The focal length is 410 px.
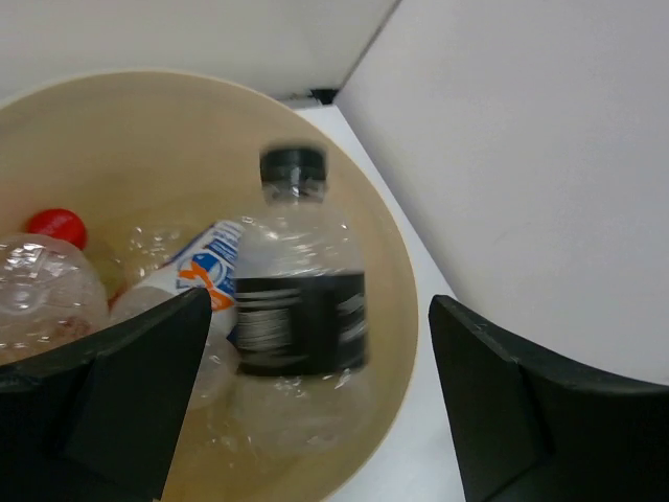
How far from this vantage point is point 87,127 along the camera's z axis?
0.715 ft

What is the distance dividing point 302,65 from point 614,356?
0.569 m

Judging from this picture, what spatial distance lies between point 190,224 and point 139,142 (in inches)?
3.72

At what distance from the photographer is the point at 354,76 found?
0.676m

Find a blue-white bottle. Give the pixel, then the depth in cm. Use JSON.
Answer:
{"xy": [204, 266], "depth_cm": 21.0}

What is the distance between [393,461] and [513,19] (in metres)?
0.522

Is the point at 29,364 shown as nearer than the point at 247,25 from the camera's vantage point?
Yes

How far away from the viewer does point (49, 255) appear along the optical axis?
0.208 metres

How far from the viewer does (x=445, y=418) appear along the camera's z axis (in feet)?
1.689

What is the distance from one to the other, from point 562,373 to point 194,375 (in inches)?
4.29

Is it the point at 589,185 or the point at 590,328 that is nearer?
the point at 589,185

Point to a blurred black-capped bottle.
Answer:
(301, 303)

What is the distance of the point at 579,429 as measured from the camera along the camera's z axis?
0.191ft

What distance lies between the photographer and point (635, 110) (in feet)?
1.338

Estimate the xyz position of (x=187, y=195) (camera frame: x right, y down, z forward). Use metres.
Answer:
(-0.111, -0.045, 0.310)

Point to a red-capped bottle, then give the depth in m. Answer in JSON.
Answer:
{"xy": [47, 275], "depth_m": 0.204}

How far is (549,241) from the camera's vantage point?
50.8 cm

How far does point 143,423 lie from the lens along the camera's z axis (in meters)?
0.100

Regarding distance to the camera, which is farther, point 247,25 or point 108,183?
point 247,25

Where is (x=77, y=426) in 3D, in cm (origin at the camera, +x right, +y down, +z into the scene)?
(-4.7, 3.1, 7.5)
